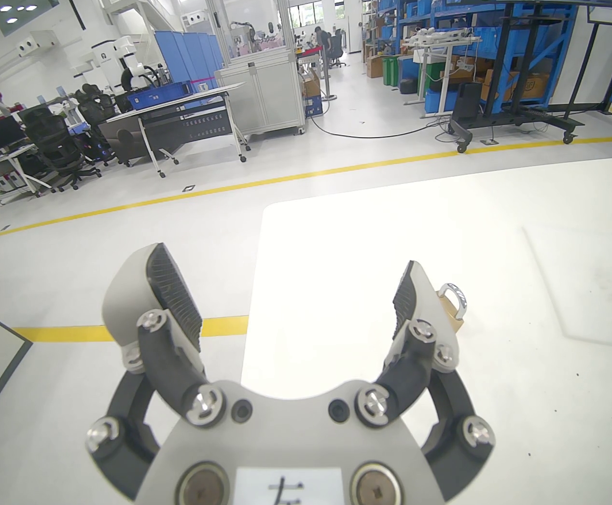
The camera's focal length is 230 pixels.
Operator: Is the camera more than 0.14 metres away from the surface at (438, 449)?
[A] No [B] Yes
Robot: A
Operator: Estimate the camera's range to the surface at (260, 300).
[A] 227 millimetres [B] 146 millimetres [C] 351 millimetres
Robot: C
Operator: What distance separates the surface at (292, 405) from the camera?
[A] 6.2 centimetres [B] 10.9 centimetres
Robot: A
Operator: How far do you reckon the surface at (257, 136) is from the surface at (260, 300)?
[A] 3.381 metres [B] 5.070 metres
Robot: A
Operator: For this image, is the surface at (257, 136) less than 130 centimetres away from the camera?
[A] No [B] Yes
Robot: A
